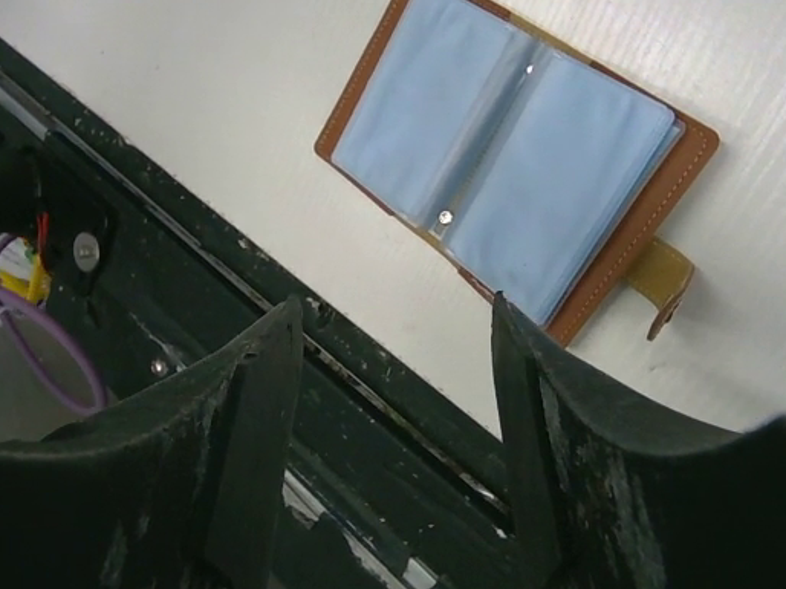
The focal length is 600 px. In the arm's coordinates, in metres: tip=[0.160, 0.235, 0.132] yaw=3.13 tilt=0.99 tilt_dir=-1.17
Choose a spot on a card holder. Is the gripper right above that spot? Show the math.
Card holder: pixel (516, 161)
Where the gripper would land: (537, 287)
Gap right in the picture ≈ -0.011 m
Gap up in the picture ≈ 0.050 m
Picture right, in the arm's axes = (cos(yaw), sin(yaw)) = (cos(3.13), sin(3.13)) = (-1.000, 0.012)
Picture up, in the arm's axes = (-sin(yaw), cos(yaw)) = (-0.012, -1.000)
Move = gap right * picture right + gap up * picture up = -0.011 * (-1.000, 0.012) + 0.050 * (-0.012, -1.000) = (0.010, -0.050) m
Target = tip + move = (0.160, 0.235) + (0.010, -0.050) = (0.170, 0.185) m
Length of the move = sqrt(0.010^2 + (-0.050)^2) = 0.051 m
Lined up (within 0.02 m)? 0.051 >= 0.02, so no
